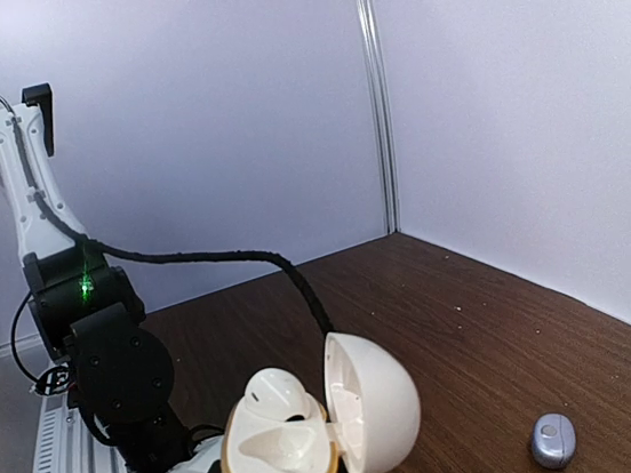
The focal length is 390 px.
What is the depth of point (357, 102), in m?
0.854
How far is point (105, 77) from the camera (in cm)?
62.8
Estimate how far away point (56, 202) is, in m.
0.286
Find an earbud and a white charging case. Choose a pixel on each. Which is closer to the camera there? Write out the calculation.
Earbud: at (277, 397), depth ≈ 9.0 cm
White charging case: at (279, 465), depth ≈ 6.9 cm
Depths: 6.9 < 9.0
Closer to the camera: white charging case
